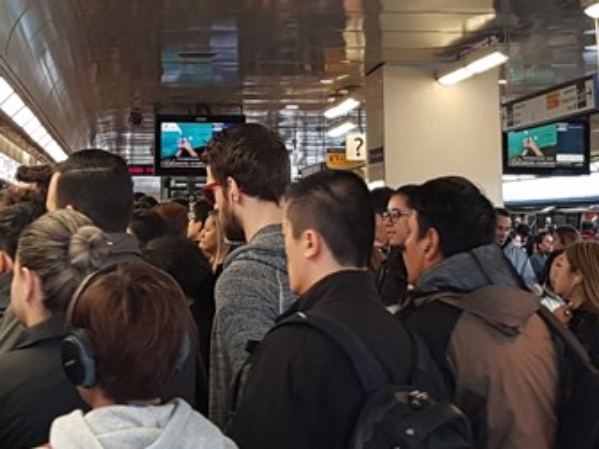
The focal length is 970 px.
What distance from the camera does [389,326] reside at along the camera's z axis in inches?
95.8

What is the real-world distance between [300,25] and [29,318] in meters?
8.64

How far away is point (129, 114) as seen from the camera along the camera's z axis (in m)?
18.1

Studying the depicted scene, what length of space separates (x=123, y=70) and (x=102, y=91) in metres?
2.13

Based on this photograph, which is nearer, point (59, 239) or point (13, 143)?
point (59, 239)

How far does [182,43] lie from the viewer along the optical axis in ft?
38.0

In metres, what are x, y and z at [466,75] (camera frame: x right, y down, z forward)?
(1.92, -1.77, 12.11)

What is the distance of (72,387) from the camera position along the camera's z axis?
2.34 m

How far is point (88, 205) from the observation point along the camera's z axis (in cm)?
352

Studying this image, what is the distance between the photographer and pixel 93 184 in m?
3.56

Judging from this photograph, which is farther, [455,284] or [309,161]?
[309,161]

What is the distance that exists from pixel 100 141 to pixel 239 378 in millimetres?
21976

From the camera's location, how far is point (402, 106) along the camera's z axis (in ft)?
42.4

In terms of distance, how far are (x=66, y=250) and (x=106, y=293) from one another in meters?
0.78

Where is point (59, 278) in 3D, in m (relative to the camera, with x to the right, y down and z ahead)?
(-0.63, 0.14, 2.48)

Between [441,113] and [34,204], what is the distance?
9.84 m

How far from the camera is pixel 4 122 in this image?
44.0ft

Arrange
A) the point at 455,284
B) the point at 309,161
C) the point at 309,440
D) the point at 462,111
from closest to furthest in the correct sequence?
1. the point at 309,440
2. the point at 455,284
3. the point at 462,111
4. the point at 309,161

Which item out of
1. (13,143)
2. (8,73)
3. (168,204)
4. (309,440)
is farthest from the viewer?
(13,143)

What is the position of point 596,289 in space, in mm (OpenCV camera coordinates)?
(1326, 298, 4778)

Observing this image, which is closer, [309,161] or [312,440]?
[312,440]

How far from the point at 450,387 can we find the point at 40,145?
56.7 ft

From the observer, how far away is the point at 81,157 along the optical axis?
12.3 feet
